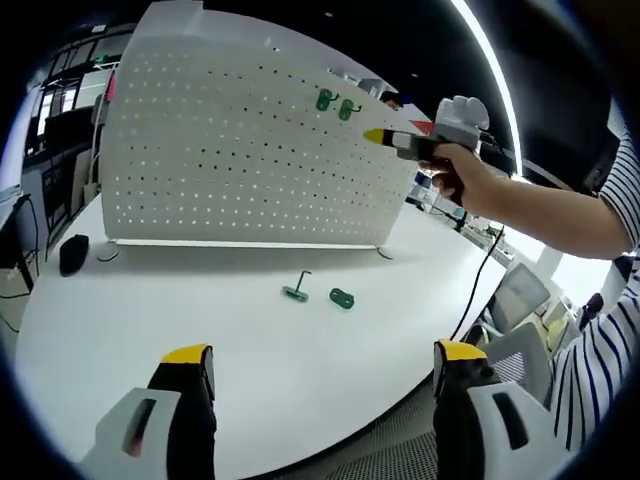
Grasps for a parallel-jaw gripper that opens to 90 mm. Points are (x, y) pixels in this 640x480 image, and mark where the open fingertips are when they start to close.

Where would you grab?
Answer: [[290, 297], [305, 279]]

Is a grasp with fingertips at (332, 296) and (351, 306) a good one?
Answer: No

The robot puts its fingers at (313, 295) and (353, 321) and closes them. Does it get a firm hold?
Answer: No

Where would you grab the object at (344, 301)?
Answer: [[322, 288], [359, 312]]

